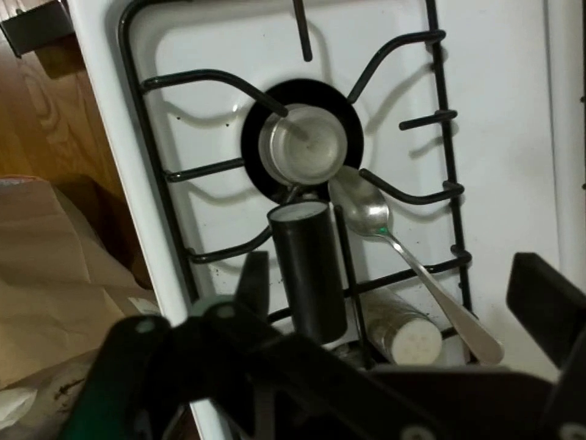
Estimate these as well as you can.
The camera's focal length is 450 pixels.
Q: How do the point at <417, 416> and the point at <315, 331> compare, which is closer to the camera?
A: The point at <417, 416> is in front.
Q: What's the z-distance of the point at <408, 32> from the camera?
A: About 35.4 cm.
Q: Can you tell how far the point at <425, 184> is from the camera?
A: I'd estimate 38.6 cm.
Q: Where along the depth axis is the point at <363, 310>, counting from the camera?
A: 35.7 cm.
Q: I'd like the distance from the camera to the point at <236, 259>.
A: 35.8 cm.
Q: Let me check the distance from the point at <363, 310> to the point at <425, 184>.
A: It comes to 12.2 cm.
Q: I'm checking: the point at <430, 332> further than 20 cm from the camera?
A: yes
